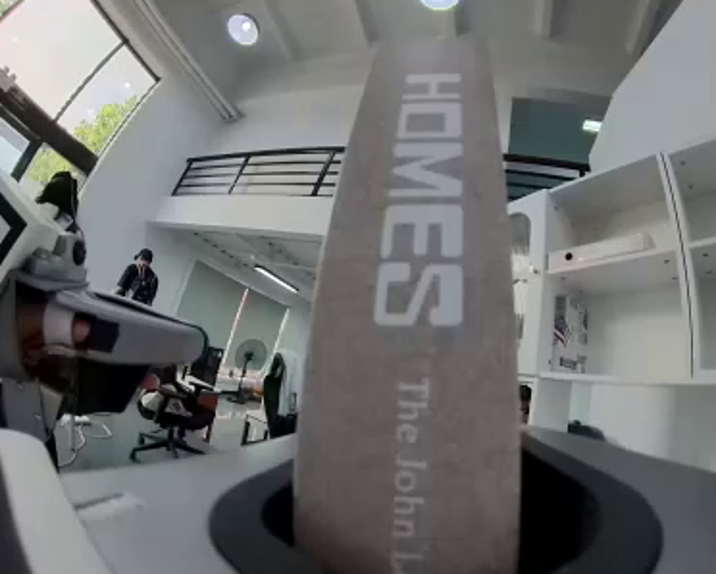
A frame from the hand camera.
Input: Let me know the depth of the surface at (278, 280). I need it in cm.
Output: 545.1 centimeters from the camera.
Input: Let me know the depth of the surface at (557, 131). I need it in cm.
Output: 275.6 centimeters from the camera.
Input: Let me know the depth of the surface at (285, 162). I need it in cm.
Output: 394.3 centimeters from the camera.
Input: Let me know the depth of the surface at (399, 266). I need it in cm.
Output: 7.4 centimeters from the camera.
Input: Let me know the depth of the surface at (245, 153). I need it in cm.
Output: 432.6 centimeters from the camera.
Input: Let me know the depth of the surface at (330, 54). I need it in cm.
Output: 444.5 centimeters from the camera.
